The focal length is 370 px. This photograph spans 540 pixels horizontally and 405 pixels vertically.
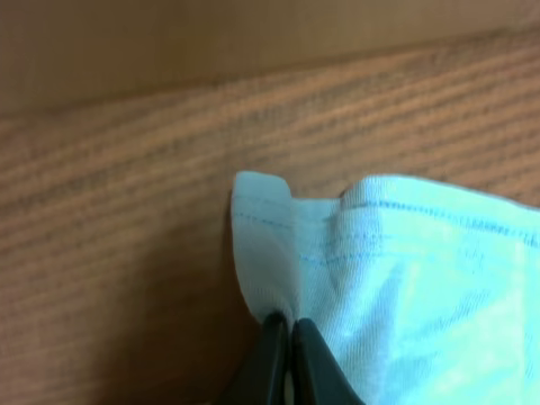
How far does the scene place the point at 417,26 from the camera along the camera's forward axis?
0.14m

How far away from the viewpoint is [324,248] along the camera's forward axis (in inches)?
5.09

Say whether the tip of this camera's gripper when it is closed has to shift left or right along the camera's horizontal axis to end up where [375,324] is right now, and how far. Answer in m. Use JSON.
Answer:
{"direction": "right", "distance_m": 0.031}

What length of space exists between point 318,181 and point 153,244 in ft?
0.21

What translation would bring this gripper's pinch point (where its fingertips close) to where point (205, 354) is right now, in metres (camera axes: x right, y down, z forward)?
(-0.026, 0.016, 0.026)

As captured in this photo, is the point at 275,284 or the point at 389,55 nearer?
the point at 275,284

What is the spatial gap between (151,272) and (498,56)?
16.3 cm

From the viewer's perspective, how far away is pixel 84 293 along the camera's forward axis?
0.415 ft

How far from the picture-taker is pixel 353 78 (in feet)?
0.48

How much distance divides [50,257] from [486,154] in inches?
6.47

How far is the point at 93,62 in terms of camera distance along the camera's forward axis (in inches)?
4.76

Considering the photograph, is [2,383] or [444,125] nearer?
[2,383]

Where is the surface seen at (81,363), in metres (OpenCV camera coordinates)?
(-0.061, 0.052, 0.121)

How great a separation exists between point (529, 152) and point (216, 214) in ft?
0.40

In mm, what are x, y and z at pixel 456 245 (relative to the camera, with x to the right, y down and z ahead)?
(68, 16, 129)

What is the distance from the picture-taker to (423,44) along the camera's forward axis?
14.7 centimetres

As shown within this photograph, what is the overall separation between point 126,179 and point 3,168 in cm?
4.5

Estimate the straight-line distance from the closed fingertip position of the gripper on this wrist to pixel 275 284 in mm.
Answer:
30

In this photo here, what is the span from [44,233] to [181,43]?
0.266ft

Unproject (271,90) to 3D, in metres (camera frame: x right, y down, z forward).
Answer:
(0.001, -0.044, 0.144)

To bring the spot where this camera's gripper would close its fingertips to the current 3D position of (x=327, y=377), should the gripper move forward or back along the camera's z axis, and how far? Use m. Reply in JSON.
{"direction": "back", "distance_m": 0.033}

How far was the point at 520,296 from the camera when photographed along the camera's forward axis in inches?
4.88

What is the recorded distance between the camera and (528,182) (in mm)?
134

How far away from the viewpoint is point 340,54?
0.14m
